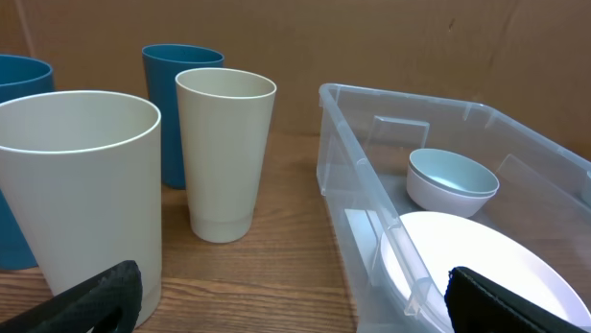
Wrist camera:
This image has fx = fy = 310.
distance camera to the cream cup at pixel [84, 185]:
15.5 cm
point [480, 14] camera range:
52.4 cm
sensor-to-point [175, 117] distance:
34.2 cm
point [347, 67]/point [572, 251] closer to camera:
point [572, 251]
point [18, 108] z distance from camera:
18.2 cm
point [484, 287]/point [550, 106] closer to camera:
point [484, 287]
